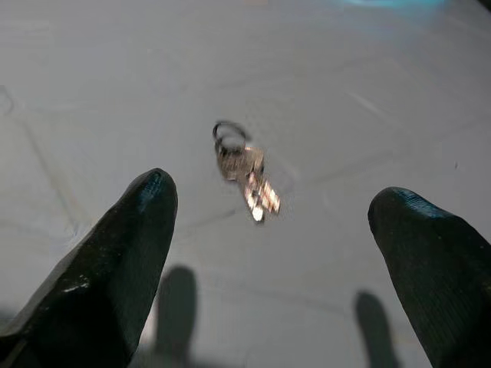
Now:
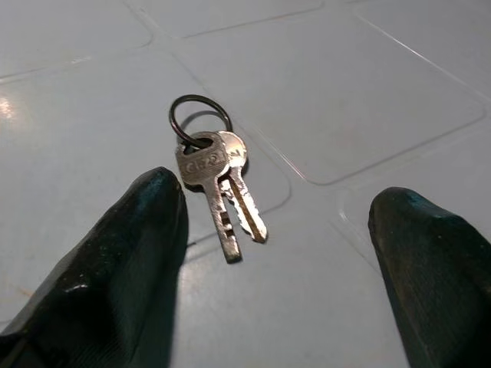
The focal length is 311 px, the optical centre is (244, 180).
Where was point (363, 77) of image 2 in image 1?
[337, 115]
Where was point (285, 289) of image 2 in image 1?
[293, 240]
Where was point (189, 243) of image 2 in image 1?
[232, 212]
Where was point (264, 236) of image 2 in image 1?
[276, 210]
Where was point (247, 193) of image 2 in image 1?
[265, 185]
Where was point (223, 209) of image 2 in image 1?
[250, 194]
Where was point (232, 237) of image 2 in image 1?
[259, 209]
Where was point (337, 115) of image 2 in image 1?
[321, 139]
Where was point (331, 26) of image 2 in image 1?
[314, 78]
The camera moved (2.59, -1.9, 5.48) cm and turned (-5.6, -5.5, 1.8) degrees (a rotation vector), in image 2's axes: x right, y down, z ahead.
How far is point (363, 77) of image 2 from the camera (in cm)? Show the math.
Same point in image 1: (337, 115)
Lens distortion: small
Corrected for the turn = (337, 115) rotated by (5.6, 5.5, -1.8) degrees = (371, 76)
Parallax in x = 371 - 363 = 8 px, too small to triangulate
Estimated depth ~ 15.2 cm
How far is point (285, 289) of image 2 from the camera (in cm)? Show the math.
Same point in image 1: (293, 240)
Lens distortion: small
Corrected for the turn = (293, 240) rotated by (5.6, 5.5, -1.8) degrees = (325, 208)
Parallax in y = 208 - 289 = -81 px
Pixels from centre = 208 - 180 = 28 px
Depth = (focal length * move down - pixels from centre * move ahead) / parallax = (311 * (-1.9) - 28 * 5.48) / (-81) = (-590.9 - 153.44) / (-81) = -744.34 / (-81) = 9.2 cm
